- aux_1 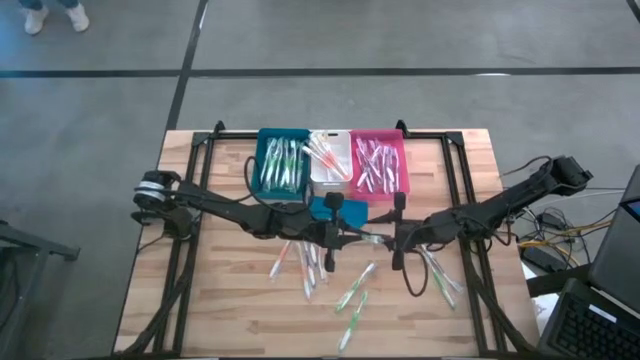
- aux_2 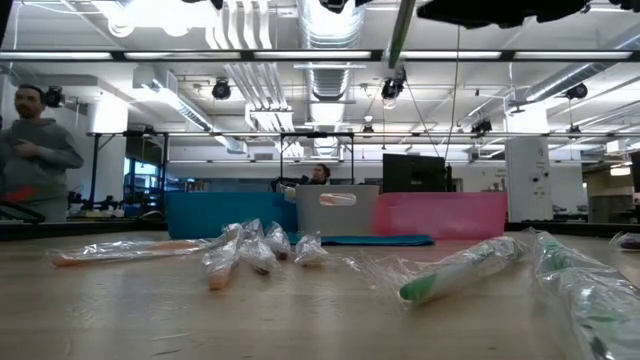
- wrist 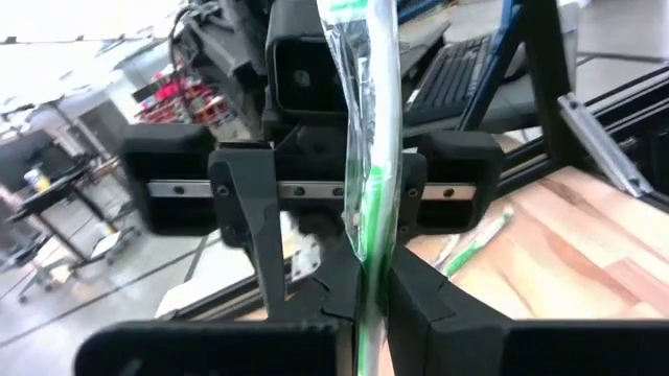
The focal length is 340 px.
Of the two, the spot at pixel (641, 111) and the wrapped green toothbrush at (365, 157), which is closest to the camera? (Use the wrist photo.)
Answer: the wrapped green toothbrush at (365, 157)
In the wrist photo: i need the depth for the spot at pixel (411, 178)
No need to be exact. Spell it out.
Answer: one hundred fifty-eight millimetres
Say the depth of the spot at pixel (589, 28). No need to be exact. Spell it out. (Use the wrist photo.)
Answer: three thousand two hundred forty-nine millimetres
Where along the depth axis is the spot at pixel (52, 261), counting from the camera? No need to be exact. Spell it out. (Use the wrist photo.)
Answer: three thousand seven hundred twenty-five millimetres
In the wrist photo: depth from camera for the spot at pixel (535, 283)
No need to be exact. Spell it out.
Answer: three hundred sixty-one millimetres
